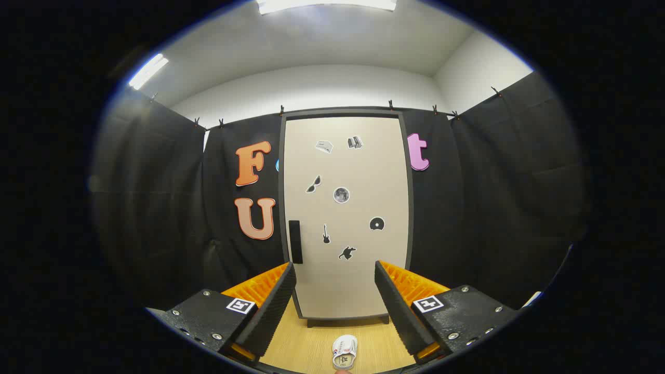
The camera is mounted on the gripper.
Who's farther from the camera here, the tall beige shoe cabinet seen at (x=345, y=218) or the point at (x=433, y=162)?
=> Probably the point at (x=433, y=162).
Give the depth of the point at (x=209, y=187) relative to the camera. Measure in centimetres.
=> That's 91.6 centimetres.
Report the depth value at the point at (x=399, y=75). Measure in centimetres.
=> I'd say 113.8 centimetres.
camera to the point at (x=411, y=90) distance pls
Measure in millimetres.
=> The depth is 1125 millimetres.
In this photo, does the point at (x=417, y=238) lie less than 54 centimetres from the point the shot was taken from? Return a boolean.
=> false
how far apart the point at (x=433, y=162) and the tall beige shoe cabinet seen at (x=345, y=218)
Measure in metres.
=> It comes to 0.957 metres.
